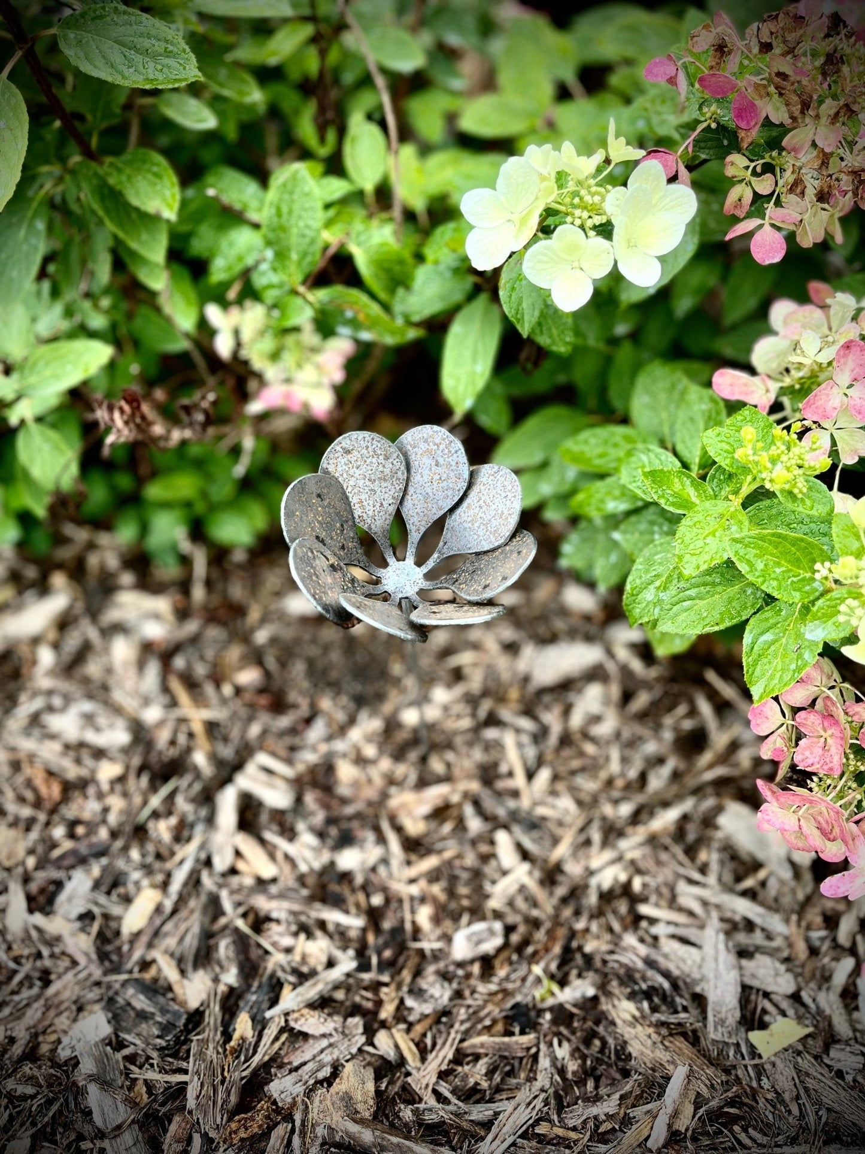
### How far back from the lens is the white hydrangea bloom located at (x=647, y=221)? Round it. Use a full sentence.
The white hydrangea bloom located at (x=647, y=221) appears at a camera distance of 0.39 metres.

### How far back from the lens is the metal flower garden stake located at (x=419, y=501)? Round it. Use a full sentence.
The metal flower garden stake located at (x=419, y=501) appears at a camera distance of 0.44 metres.

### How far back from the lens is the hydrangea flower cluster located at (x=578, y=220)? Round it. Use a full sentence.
The hydrangea flower cluster located at (x=578, y=220) appears at a camera distance of 0.40 metres.

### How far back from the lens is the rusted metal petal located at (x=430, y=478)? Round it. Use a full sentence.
The rusted metal petal located at (x=430, y=478) appears at a camera distance of 0.44 metres.

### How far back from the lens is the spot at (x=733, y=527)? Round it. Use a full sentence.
The spot at (x=733, y=527) appears at a camera distance of 0.39 metres.

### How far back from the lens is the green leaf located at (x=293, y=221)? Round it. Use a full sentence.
The green leaf located at (x=293, y=221) appears at a camera distance of 0.48 metres.

